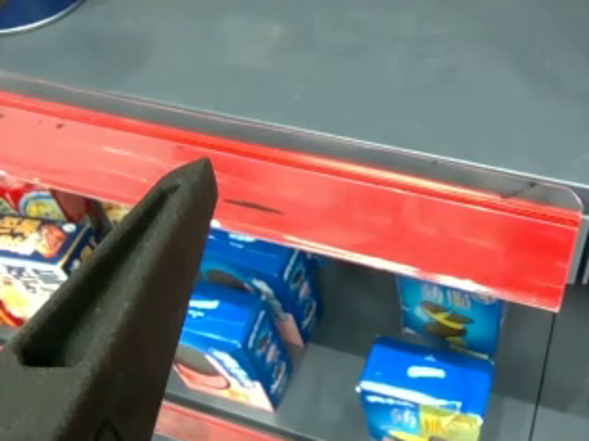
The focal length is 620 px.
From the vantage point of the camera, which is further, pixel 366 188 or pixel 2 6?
pixel 2 6

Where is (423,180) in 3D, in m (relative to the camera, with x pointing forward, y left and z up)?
(0.225, -0.048, 0.015)

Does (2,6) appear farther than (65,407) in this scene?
Yes

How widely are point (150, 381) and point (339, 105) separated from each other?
0.584 feet

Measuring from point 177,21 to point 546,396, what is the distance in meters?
0.468

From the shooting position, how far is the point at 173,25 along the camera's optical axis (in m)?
0.312

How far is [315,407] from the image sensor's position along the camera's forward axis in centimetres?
61.1

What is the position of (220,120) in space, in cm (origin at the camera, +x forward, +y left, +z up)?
(26.1, 2.9, 4.1)

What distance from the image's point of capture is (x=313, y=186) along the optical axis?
0.246 m

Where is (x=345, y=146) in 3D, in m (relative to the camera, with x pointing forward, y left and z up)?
(0.240, -0.020, 0.029)

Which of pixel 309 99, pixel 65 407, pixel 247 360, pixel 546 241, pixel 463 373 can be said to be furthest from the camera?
pixel 247 360

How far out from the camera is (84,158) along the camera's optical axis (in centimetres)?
29.7

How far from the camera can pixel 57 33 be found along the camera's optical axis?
325mm

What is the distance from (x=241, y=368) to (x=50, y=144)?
329 millimetres

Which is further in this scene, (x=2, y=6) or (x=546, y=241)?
(x=2, y=6)

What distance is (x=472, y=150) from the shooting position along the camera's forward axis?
8.80 inches

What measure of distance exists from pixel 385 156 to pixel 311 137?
0.102 ft

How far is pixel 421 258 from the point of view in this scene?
0.238m

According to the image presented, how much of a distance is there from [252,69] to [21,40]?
12.3 centimetres

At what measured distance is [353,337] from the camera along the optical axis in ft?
2.111

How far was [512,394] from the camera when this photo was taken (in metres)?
0.571

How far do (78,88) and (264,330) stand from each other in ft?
1.108

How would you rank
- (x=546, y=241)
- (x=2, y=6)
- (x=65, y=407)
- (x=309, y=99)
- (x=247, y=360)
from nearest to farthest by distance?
1. (x=65, y=407)
2. (x=546, y=241)
3. (x=309, y=99)
4. (x=2, y=6)
5. (x=247, y=360)
